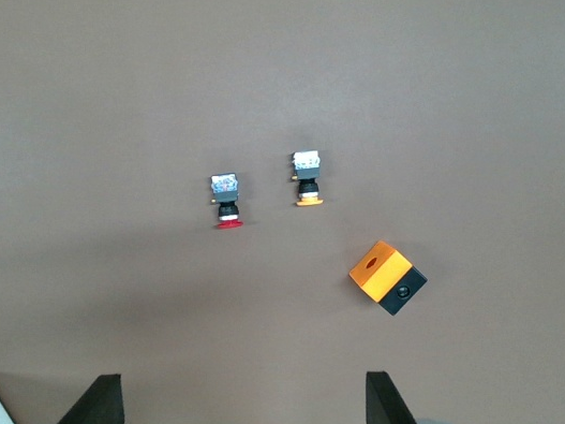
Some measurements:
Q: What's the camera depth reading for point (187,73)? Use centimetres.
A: 58.5 centimeters
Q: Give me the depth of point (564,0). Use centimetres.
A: 61.2 centimeters
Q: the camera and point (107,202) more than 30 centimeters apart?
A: yes
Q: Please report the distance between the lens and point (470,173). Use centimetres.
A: 63.7 centimeters
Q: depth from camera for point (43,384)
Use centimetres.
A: 62.8 centimeters
